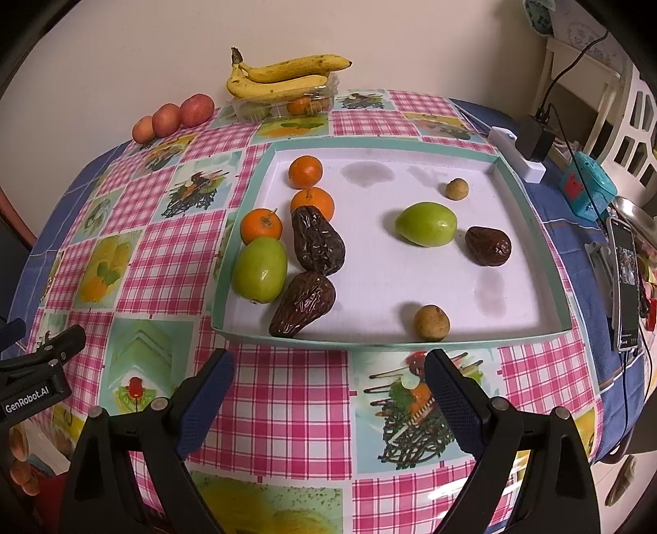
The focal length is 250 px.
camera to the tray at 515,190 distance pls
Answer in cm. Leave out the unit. 21.6
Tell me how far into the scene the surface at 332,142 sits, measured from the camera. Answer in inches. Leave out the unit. 10.3
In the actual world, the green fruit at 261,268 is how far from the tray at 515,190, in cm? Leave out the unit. 28.2
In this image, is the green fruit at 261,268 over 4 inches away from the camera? Yes.
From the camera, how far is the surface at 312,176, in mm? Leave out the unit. 236
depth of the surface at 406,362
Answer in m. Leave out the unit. 0.167
